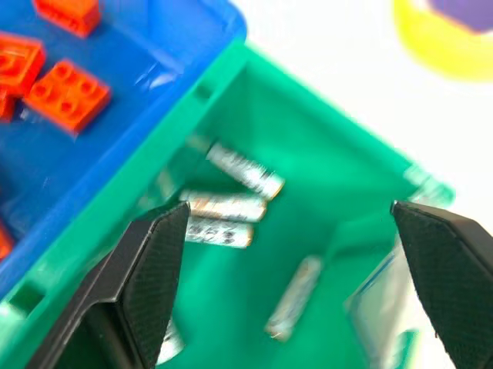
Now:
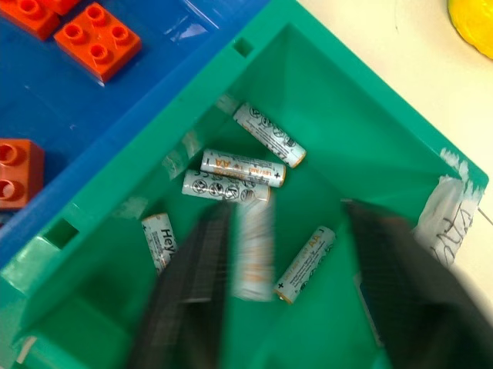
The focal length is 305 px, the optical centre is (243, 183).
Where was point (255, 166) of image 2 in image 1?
moved
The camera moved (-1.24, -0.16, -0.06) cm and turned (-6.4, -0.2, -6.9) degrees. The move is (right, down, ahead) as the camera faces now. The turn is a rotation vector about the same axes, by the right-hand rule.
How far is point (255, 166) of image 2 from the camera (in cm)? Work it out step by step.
Same point in image 1: it moved, so can't triangulate
Depth: about 17.7 cm
